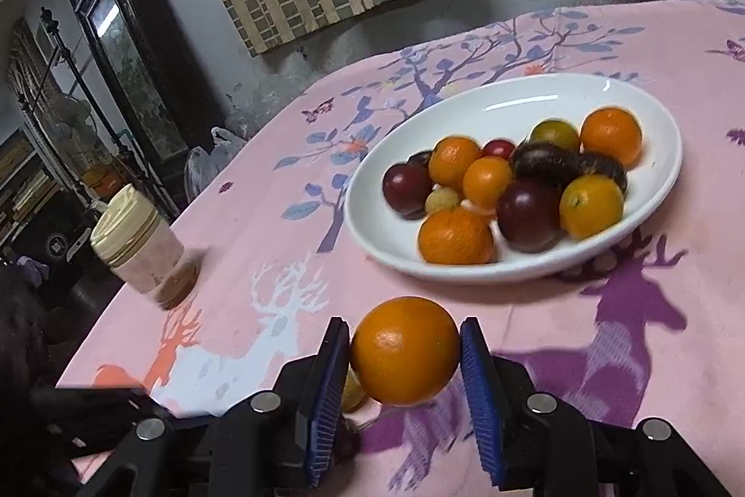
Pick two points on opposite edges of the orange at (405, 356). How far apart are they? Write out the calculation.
Actual size ~ 3.4 cm
Edges: (405, 296), (405, 406)
Size in pixels = 406 - 296 = 110 px
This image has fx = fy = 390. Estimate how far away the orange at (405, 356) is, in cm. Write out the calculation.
Depth = focal length * actual size / size in pixels = 390 * 3.4 / 110 = 12.1 cm
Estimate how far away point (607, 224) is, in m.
0.183
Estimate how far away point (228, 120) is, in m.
1.484
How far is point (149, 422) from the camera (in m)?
0.067
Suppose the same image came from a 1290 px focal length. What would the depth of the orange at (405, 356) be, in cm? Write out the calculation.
Depth = focal length * actual size / size in pixels = 1290 * 3.4 / 110 = 39.9 cm
